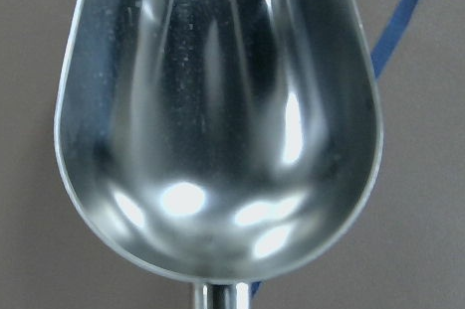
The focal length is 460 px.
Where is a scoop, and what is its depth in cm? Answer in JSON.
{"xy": [220, 125], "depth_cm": 14.0}
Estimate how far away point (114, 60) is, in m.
0.144
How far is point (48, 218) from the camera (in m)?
0.249
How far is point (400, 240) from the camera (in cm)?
23.6
